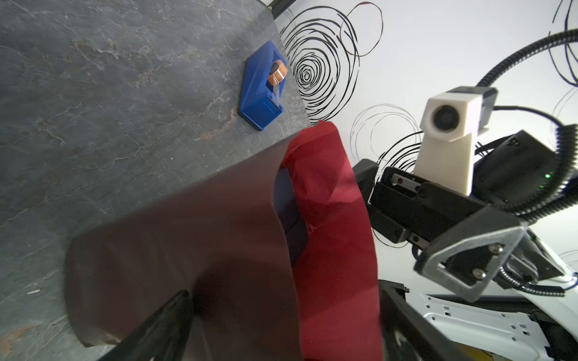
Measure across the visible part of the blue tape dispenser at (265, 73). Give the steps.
True span ≈ 16.6 cm
Endpoints: (258, 129), (270, 41)
Apparent span = √((270 − 258)² + (129 − 41)²) = 89 px
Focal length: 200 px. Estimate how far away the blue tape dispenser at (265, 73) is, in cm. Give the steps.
Depth = focal length × true span / apparent span = 200 × 16.6 / 89 = 37.3 cm
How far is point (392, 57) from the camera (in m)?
0.56
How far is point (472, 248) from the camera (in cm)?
14.8
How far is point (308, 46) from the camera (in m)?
0.65
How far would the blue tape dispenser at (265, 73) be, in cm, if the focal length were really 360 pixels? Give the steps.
Depth = focal length × true span / apparent span = 360 × 16.6 / 89 = 67.1 cm
